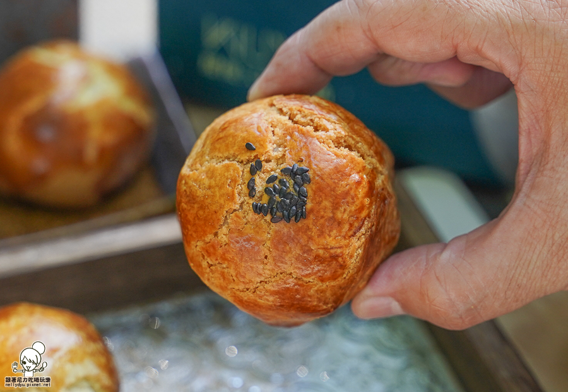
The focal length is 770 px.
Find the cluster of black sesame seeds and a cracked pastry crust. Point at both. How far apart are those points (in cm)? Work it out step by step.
Cluster of black sesame seeds: at (281, 192), depth ≈ 19.8 cm
Cracked pastry crust: at (285, 248), depth ≈ 20.1 cm
Offset in the image plane ≈ 1.5 cm
Depth offset = 20.1 − 19.8 = 0.3 cm
Straight-line distance = √(offset in the image plane² + depth offset²) = √(1.5² + 0.3²) = 1.5 cm
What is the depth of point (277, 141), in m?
0.204
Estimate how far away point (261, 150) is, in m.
0.203
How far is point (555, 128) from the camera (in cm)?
20.2
